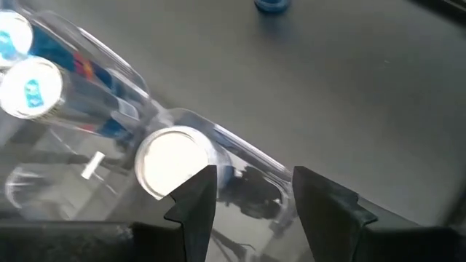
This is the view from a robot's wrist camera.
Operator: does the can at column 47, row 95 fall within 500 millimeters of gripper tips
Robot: yes
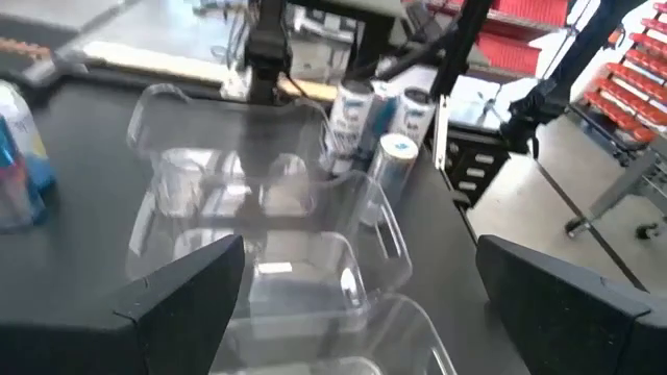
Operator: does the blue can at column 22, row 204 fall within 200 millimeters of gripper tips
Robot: no
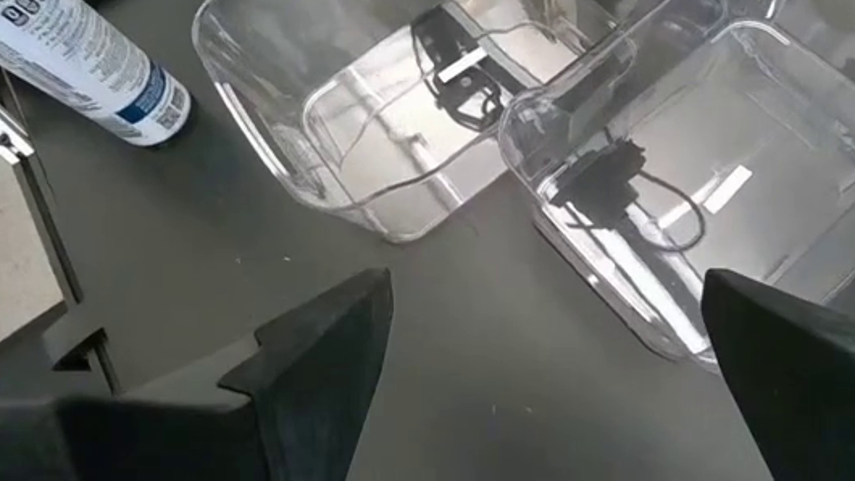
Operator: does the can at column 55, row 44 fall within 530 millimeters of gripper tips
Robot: yes
